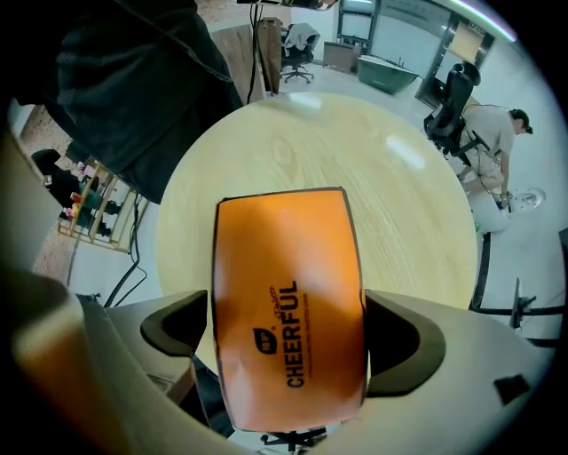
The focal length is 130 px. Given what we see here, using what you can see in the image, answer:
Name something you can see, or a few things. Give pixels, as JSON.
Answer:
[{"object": "tabletop", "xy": [417, 205]}]

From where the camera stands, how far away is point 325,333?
0.275 ft

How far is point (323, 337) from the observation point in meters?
0.083
